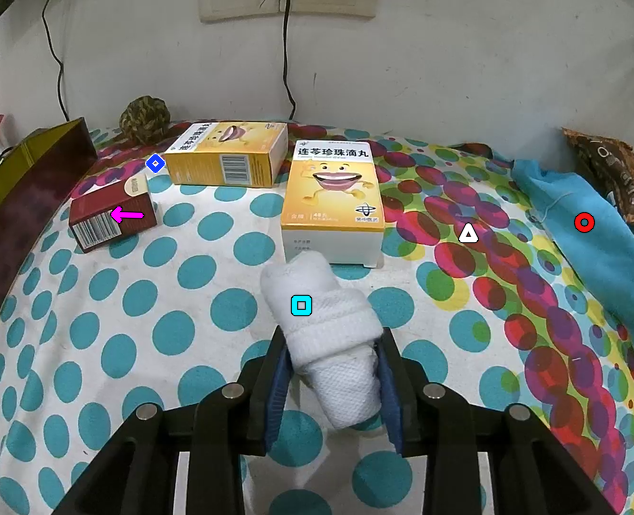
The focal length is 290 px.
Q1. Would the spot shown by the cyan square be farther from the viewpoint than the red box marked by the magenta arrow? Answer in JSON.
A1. {"answer": false}

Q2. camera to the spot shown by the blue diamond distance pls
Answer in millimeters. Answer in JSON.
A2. {"answer_mm": 227}

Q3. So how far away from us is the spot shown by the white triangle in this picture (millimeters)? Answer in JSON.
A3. {"answer_mm": 176}

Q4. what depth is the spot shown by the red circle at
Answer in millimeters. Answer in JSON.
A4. {"answer_mm": 144}

